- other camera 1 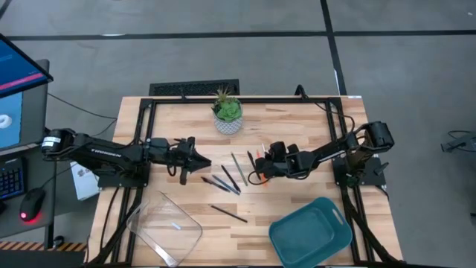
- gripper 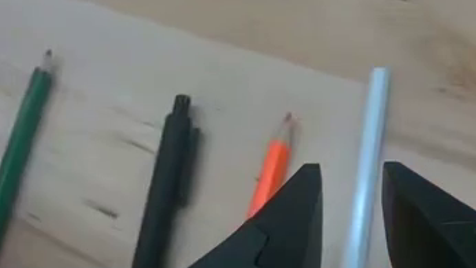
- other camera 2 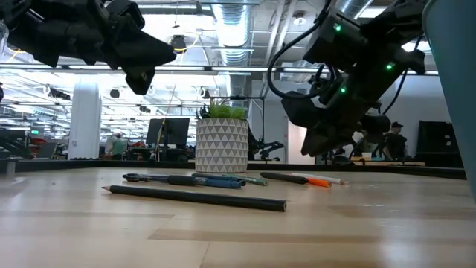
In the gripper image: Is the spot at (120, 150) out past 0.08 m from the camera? yes
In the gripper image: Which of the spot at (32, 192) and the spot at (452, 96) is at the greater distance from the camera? the spot at (32, 192)
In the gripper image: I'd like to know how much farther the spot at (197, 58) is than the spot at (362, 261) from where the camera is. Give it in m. 0.056 m
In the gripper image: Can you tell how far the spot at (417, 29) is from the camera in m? 0.170 m
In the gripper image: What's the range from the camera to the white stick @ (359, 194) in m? 0.149 m
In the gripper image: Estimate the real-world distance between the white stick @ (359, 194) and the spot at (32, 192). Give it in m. 0.128 m
